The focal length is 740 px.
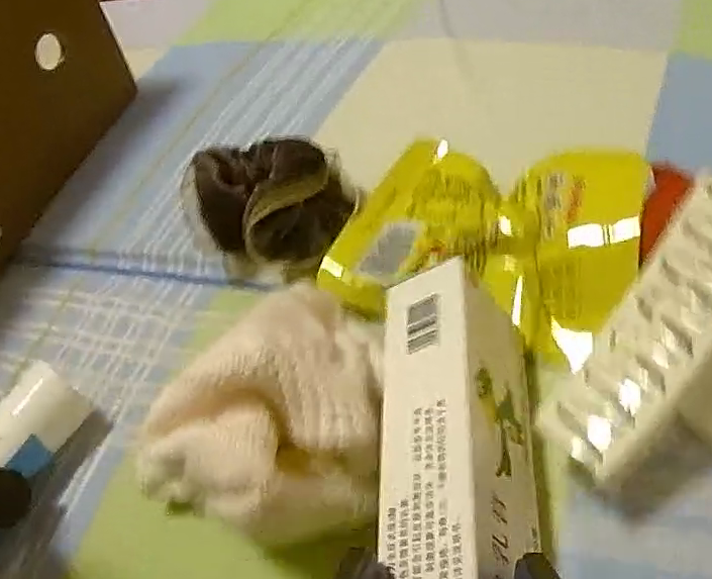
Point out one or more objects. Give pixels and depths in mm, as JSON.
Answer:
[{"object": "white sock", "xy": [266, 418], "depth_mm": 184}, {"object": "long white carton", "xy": [456, 479], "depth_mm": 142}, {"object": "brown scrunchie", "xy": [271, 205], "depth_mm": 263}, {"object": "white blister tray", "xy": [668, 336], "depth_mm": 180}, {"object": "yellow packet", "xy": [498, 235], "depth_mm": 253}]

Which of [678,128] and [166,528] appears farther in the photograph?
[678,128]

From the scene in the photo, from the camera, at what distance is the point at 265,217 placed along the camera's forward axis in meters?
0.27

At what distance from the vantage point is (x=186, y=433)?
7.28 inches

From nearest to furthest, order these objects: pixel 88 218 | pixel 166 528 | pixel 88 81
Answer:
pixel 166 528 < pixel 88 218 < pixel 88 81

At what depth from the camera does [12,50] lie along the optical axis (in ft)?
1.06

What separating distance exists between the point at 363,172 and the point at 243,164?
0.06 meters

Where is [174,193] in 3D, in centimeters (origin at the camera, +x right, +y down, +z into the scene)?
(-8.4, -4.5, 34.1)

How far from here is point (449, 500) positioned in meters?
0.14

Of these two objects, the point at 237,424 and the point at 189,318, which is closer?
the point at 237,424

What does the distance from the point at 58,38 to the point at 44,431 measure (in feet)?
0.68

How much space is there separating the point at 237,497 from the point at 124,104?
0.968 feet

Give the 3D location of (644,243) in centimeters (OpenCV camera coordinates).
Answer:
(9.0, -1.6, 22.6)

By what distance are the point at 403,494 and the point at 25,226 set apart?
0.28 m

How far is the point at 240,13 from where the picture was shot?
1.492ft

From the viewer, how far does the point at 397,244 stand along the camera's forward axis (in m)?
0.27

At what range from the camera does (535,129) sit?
0.31 m

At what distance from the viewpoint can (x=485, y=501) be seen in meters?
0.14
